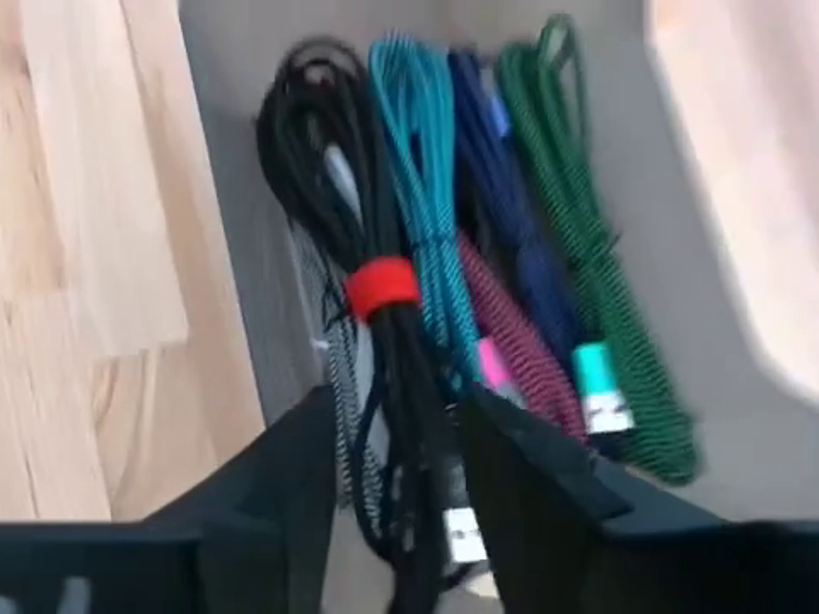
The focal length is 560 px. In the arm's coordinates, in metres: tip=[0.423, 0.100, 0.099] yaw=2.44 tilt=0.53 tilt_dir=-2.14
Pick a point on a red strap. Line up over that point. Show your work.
Red strap: at (381, 287)
Spot straight below the gripper: (401, 406)
Error right in the image ≈ -0.005 m
Error up in the image ≈ 0.037 m
Image right, in the arm's axes = (cos(yaw), sin(yaw)) = (cos(2.44), sin(2.44)) = (-0.764, 0.645)
Image up, in the arm's axes = (-sin(yaw), cos(yaw)) = (-0.645, -0.764)
Move = error right × image right + error up × image up = -0.005 × (-0.764, 0.645) + 0.037 × (-0.645, -0.764) = (-0.020, -0.031) m
Target = tip + move = (0.423, 0.100) + (-0.020, -0.031) = (0.403, 0.069) m
Distance to move = √((-0.020)² + (-0.031)²) = 0.037 m
Lined up already (within 0.02 m)? 0.037 ≥ 0.02, so no
